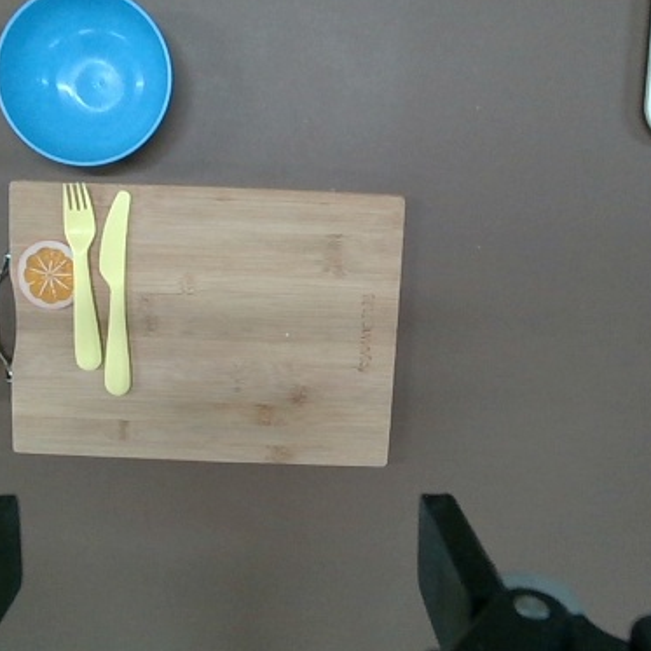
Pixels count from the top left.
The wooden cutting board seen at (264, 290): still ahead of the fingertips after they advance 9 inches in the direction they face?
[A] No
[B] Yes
[B] Yes
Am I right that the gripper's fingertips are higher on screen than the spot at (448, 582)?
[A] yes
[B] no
[A] yes
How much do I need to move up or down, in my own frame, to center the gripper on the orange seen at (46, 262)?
up 0.8 inches
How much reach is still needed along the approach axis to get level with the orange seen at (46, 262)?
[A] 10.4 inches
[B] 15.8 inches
[B] 15.8 inches
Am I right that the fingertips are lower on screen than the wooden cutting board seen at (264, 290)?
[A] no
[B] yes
[B] yes
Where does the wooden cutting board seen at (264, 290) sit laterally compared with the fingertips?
right 0.4 inches
